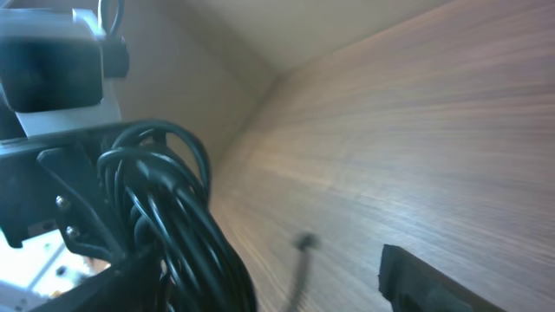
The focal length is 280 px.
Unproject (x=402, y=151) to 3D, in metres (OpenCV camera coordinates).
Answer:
(0.158, -0.005, 0.346)

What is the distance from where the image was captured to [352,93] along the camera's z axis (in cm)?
53.6

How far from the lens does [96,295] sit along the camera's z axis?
0.06 m

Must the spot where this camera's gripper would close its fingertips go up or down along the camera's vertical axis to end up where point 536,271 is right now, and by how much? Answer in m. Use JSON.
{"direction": "down", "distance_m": 0.043}

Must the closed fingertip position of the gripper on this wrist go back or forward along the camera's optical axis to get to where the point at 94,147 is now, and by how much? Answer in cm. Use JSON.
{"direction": "forward", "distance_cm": 6.5}

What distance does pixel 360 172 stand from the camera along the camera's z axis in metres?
0.38

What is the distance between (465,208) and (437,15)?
14.95 inches

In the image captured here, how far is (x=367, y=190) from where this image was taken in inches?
13.83

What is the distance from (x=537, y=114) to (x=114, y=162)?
0.33 meters

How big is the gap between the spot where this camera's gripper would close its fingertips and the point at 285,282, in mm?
298

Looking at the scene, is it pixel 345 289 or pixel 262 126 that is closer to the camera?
pixel 345 289

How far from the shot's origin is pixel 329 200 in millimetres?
396

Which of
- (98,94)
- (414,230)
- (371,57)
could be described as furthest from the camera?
(371,57)

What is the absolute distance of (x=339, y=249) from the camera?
328mm

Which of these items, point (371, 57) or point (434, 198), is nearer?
point (434, 198)

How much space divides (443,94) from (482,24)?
121 mm

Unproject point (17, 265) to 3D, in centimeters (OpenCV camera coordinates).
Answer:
(-168.9, 72.5, 183.3)

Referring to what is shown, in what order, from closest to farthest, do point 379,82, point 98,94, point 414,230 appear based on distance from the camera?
point 98,94, point 414,230, point 379,82

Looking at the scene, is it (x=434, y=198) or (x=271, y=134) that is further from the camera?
(x=271, y=134)

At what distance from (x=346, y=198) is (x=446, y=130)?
14.2 centimetres

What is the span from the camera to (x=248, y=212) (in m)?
0.57

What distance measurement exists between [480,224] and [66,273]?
8.015ft

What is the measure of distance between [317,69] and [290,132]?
0.776ft

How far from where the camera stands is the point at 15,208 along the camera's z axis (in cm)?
15.2

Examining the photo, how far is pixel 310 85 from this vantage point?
74.0cm

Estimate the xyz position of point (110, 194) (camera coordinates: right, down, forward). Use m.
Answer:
(-0.077, 0.018, 0.131)

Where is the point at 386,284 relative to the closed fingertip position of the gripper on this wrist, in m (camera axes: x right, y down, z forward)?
(0.036, 0.007, -0.004)
